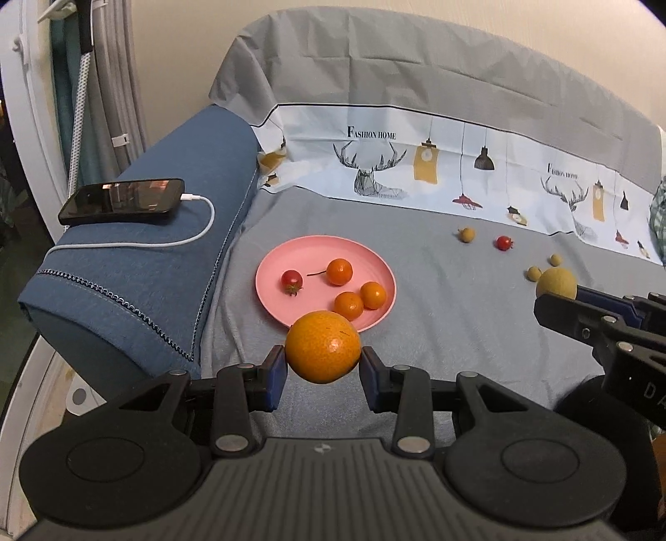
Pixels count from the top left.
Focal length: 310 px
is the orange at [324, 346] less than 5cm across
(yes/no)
Yes.
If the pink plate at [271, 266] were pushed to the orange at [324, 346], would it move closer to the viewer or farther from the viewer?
Closer.
